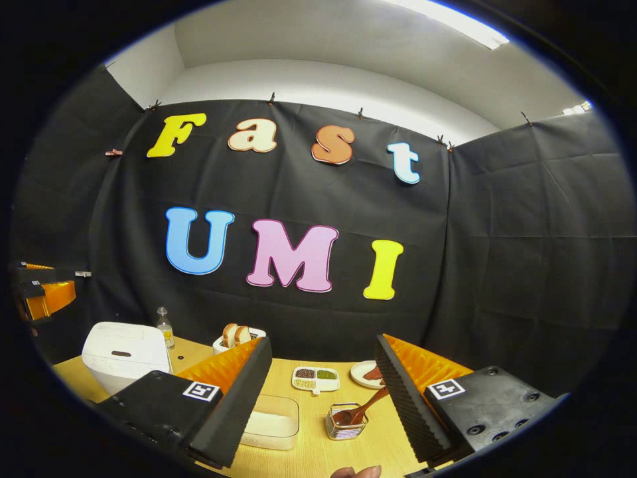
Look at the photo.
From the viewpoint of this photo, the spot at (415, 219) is 39.2 in away.
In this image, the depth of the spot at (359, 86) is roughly 44.3 in.
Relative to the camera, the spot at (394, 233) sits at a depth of 38.0 in.
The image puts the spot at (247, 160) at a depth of 34.9 in.
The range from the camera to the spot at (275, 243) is 34.3 in.
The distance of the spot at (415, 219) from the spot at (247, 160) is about 34.4 in.
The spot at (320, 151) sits 37.2 in from the camera.
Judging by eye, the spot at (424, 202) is 40.3 in from the camera.
